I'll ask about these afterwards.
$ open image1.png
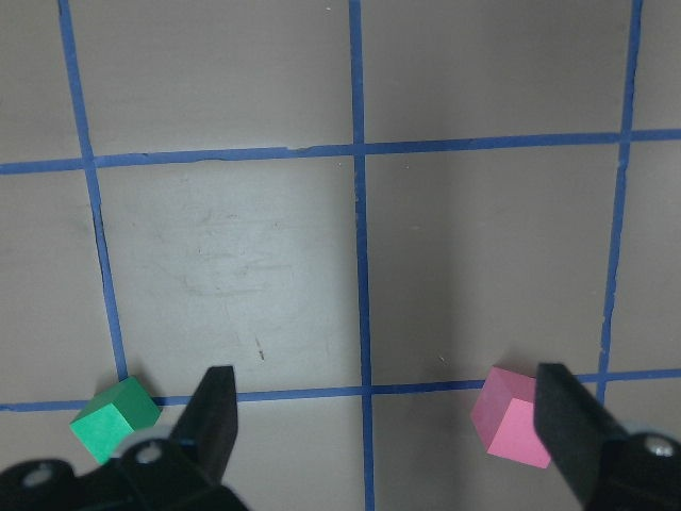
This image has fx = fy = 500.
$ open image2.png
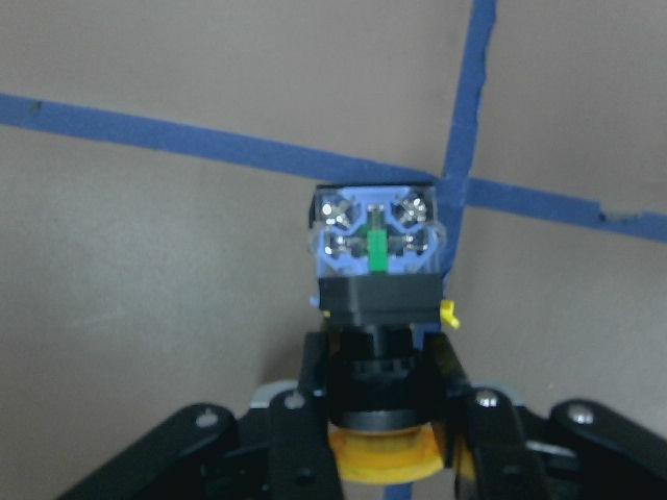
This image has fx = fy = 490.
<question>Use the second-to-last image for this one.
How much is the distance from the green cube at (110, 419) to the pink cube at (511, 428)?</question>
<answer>14.3 inches</answer>
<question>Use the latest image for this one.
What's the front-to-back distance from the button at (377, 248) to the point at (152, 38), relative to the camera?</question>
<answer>1.0 inches</answer>
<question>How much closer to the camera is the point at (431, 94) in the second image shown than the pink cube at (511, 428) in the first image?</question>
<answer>10.9 inches</answer>
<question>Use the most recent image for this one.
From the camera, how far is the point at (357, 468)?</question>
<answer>5.1 inches</answer>
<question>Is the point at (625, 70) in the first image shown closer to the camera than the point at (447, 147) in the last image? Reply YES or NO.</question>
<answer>NO</answer>
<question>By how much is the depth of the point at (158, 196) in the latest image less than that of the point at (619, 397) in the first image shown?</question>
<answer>13.7 inches</answer>
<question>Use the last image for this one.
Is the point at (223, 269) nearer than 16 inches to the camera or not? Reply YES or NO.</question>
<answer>YES</answer>
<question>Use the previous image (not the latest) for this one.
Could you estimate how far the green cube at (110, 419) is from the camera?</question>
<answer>17.7 inches</answer>
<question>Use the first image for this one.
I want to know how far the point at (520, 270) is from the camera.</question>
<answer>18.6 inches</answer>
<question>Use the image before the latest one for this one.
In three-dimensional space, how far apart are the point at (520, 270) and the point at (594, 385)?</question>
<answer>5.9 inches</answer>
